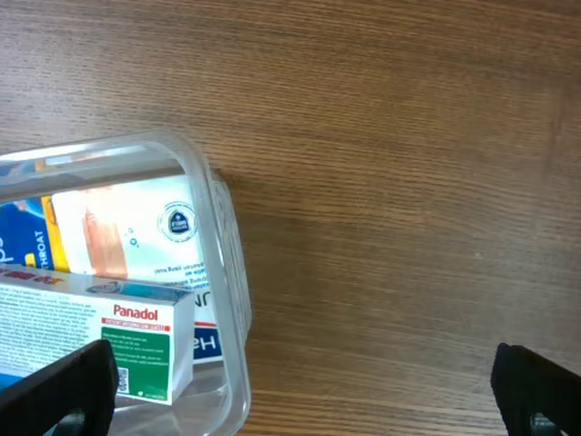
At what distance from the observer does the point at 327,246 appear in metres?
0.26

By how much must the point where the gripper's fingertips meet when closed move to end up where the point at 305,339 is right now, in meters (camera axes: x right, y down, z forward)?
(0.005, 0.046, 0.167)

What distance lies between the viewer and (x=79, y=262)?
218 millimetres

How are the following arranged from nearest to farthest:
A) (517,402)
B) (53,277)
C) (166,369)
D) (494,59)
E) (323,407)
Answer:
(517,402), (166,369), (53,277), (494,59), (323,407)

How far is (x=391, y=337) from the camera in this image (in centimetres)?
25.9

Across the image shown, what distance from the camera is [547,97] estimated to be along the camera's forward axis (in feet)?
0.79

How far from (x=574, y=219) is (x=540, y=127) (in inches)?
2.57

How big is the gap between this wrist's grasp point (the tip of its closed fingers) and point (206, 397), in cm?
12.1

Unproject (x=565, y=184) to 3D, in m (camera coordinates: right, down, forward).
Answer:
(0.181, -0.022, 0.245)

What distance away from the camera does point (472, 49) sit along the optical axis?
0.794 feet

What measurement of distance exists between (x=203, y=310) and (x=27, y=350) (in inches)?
3.35

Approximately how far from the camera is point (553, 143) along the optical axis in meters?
0.24

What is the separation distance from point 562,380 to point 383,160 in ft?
0.63

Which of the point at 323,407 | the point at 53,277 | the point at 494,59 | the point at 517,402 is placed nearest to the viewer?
the point at 517,402

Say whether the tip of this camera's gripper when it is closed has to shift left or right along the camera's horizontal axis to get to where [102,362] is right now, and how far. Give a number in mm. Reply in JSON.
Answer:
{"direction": "left", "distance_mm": 48}

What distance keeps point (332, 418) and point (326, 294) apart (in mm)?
86

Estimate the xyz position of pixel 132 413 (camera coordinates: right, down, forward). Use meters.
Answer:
(-0.075, 0.093, 0.191)

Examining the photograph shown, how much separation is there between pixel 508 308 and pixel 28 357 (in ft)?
0.92

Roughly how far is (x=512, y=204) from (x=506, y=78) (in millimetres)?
81

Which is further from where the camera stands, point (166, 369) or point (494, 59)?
point (494, 59)

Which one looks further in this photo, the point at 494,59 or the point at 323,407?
the point at 323,407

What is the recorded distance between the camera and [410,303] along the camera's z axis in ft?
0.84

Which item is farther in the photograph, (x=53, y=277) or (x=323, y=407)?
(x=323, y=407)

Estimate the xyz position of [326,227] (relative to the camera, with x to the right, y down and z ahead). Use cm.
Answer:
(2.4, 0.6, 25.5)

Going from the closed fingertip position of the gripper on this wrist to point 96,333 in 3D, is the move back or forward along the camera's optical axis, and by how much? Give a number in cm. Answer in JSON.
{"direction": "forward", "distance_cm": 9.5}

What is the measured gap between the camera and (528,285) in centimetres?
25.2

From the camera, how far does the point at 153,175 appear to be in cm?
21.1
